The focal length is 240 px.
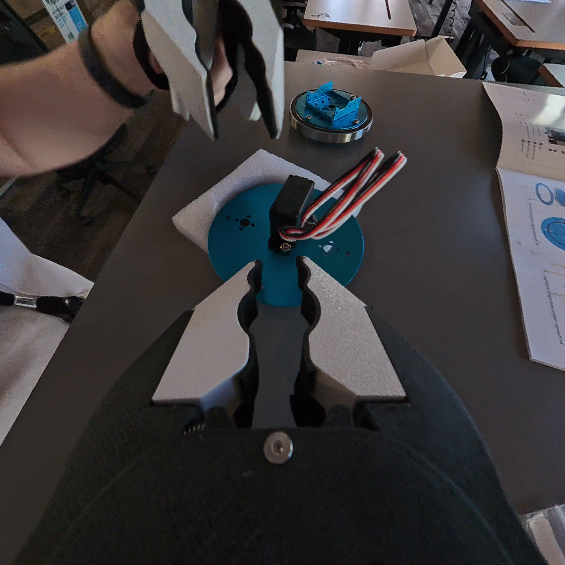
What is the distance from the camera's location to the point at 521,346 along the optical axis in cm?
16.4

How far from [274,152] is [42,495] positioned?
0.994 feet

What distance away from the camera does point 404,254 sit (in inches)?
7.80

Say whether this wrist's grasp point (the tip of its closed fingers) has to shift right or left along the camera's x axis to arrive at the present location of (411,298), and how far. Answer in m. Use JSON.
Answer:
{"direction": "right", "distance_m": 0.100}

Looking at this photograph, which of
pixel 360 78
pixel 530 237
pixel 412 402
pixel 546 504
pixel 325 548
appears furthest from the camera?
pixel 360 78

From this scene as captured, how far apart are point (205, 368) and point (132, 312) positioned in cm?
12.6

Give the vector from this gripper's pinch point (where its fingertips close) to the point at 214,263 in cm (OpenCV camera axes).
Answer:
(-4.8, -0.1, 1.9)

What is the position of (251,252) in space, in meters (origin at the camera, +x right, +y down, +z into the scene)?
(-0.024, -0.022, 0.178)

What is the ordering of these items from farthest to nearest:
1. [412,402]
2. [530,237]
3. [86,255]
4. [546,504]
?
[86,255]
[530,237]
[546,504]
[412,402]

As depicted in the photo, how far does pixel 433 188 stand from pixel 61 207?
7.605ft

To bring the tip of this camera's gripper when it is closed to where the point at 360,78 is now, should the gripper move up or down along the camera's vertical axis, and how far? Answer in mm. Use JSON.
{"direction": "up", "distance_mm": 281}

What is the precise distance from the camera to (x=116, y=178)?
6.052ft

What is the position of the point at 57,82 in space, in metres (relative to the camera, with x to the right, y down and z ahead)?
(-0.211, -0.188, 0.223)

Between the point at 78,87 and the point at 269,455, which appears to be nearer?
the point at 269,455

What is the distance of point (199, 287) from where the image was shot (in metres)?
0.18

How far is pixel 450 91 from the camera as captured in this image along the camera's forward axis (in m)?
0.33

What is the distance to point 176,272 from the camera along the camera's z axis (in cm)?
18.3

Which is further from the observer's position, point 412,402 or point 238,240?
point 238,240

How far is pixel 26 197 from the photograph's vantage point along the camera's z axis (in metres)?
1.74

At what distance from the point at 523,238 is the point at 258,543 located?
28.8 centimetres

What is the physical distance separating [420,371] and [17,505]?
0.20 metres

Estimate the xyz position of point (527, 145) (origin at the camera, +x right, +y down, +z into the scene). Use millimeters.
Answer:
(266, -149, 257)

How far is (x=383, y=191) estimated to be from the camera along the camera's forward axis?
0.23 m

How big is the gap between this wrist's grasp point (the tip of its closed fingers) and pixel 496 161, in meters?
0.28

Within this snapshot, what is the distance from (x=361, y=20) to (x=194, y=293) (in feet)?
7.80

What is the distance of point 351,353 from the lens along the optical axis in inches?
2.99

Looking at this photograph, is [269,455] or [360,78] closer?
[269,455]
